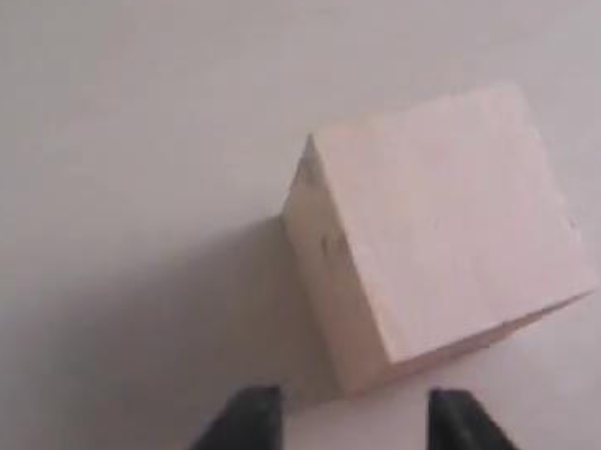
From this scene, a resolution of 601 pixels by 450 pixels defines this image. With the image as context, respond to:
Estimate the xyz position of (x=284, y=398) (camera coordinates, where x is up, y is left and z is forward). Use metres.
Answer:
(-0.068, 0.006, 0.316)

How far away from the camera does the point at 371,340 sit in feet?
0.82

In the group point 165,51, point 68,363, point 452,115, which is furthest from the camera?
point 165,51

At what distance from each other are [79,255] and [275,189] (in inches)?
3.25

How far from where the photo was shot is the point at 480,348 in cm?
33.4

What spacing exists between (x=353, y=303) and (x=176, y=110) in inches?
5.38

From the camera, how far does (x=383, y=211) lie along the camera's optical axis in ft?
0.81

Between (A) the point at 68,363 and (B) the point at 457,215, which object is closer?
(B) the point at 457,215

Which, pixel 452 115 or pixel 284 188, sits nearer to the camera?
pixel 452 115

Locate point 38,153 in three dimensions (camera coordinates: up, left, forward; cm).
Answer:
(2.9, 10.5, 33.5)

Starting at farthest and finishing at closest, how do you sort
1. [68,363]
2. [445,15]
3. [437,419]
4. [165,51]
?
[445,15]
[165,51]
[68,363]
[437,419]

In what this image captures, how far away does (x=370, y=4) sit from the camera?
1.254 ft

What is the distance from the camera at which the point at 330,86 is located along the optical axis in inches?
14.35

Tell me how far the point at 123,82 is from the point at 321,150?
0.438ft

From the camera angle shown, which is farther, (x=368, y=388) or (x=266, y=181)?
(x=266, y=181)

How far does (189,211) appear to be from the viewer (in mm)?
336

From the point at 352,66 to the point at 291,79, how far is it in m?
0.03

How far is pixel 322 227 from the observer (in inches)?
10.71

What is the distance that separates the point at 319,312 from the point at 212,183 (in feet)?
0.23

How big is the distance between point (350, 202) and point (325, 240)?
2.9 cm

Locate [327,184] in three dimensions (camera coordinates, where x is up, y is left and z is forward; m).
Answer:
(0.012, -0.008, 0.249)

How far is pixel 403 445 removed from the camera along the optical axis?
316 mm

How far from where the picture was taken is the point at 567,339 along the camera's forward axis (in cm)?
34.1
